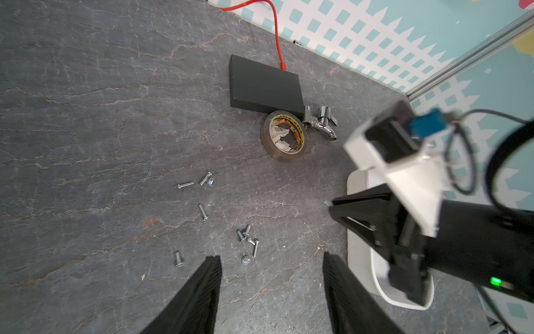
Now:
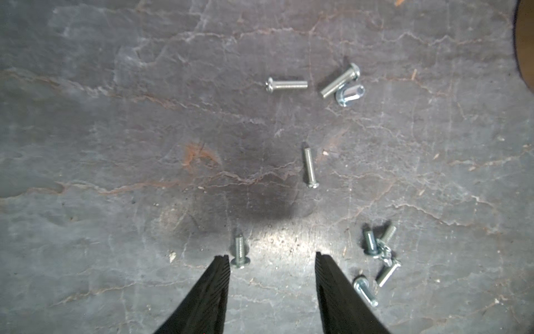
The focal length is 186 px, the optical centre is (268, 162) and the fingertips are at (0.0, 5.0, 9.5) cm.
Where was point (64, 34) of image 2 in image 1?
[92, 192]
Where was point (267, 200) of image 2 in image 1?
[187, 232]
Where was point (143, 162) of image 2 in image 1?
[126, 232]
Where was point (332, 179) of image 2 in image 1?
[215, 214]
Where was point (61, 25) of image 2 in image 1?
[91, 189]
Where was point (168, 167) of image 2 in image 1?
[138, 231]
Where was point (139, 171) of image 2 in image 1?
[124, 237]
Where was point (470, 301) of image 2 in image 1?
[305, 252]
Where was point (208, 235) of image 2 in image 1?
[161, 258]
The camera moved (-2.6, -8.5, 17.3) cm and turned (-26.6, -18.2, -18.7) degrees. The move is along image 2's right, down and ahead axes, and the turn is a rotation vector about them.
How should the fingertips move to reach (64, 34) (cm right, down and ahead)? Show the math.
In image 1: (92, 192)
Lens distortion: small
Without the rotation = (92, 192) rotated by (26.6, 18.2, 18.7) degrees = (183, 64)
Shift in x = 183 − 64 = 119 px
Pixels from centre = 183 − 268 = -85 px
Depth = (focal length × move right − pixels from centre × move ahead) ÷ shift = (186 × (-2.6) − (-85) × 17.3) ÷ 119 = (-483.6 − (-1470.5)) ÷ 119 = 986.9 ÷ 119 = 8.3 cm
Right of the camera ≈ -9.2 cm
Down from the camera ≈ -5.3 cm
From the fingertips = (right, down, depth) − fingertips = (-9.2, -5.3, 8.3) − (0.0, 5.0, 9.5) = (-9.2, -10.3, -1.2) cm
Between the fingers? no
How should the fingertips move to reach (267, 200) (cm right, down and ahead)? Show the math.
In image 1: (187, 232)
Lens distortion: small, but non-square pixels can throw off triangulation
Estimated depth ≈ 11.2 cm
Right of the camera = (x − centre x) × depth ÷ focal length = (267 − 268) × 11.2 ÷ 186 = -0.1 cm
Down from the camera = (y − centre y) × depth ÷ focal length = (200 − 162) × 11.2 ÷ 186 = 2.3 cm
From the fingertips = (right, down, depth) − fingertips = (-0.1, 2.3, 11.2) − (0.0, 5.0, 9.5) = (-0.1, -2.7, 1.7) cm
Between the fingers? no
